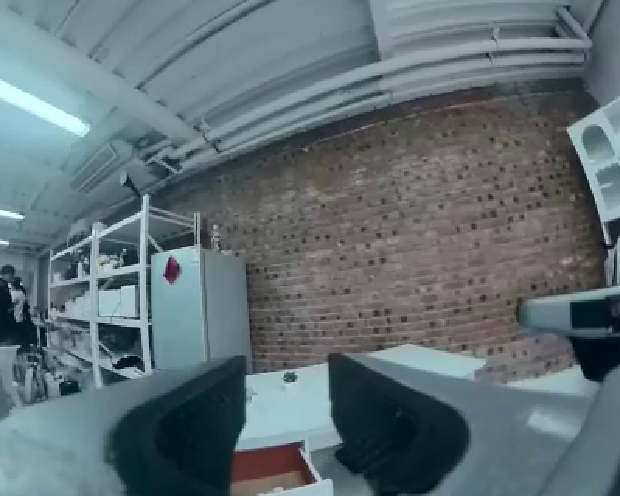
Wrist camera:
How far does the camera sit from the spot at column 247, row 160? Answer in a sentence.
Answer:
The spot at column 247, row 160 lies at roughly 205.4 cm from the camera.
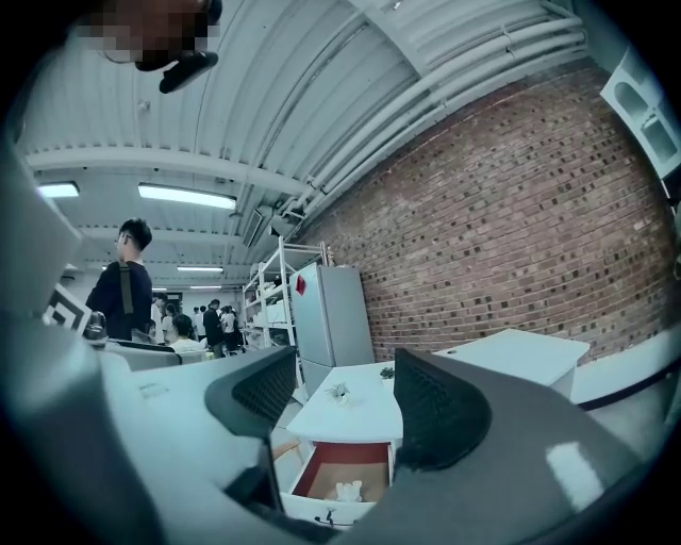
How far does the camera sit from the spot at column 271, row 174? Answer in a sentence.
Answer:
The spot at column 271, row 174 lies at roughly 174.8 cm from the camera.
